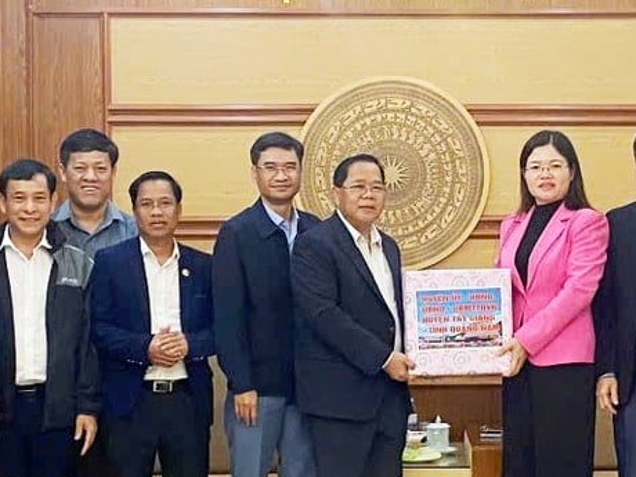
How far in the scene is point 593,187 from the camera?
242 inches

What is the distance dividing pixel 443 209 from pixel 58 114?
5.32 ft

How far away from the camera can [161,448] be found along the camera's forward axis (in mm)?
4946

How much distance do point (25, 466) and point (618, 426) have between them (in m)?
1.93

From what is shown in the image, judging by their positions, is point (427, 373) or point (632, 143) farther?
point (632, 143)

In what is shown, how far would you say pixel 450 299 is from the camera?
484 centimetres

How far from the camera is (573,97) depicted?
614cm

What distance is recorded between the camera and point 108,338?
489 cm

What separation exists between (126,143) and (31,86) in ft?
1.46

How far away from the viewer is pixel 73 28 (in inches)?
244

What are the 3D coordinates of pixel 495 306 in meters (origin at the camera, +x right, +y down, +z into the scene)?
(0.58, 0.22, 4.84)

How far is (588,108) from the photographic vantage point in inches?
241

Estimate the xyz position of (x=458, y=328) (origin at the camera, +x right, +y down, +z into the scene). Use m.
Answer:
(0.45, 0.29, 4.83)

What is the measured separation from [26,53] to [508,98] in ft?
6.46

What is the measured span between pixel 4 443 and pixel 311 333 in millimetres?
1031

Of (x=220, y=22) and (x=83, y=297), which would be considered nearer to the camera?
(x=83, y=297)

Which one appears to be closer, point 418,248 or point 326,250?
point 326,250

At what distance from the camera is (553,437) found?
481 cm

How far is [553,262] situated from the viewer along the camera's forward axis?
15.7 ft

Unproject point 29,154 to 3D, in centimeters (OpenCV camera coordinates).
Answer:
(-116, -34, 614)

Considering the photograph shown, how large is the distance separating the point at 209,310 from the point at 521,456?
3.77ft
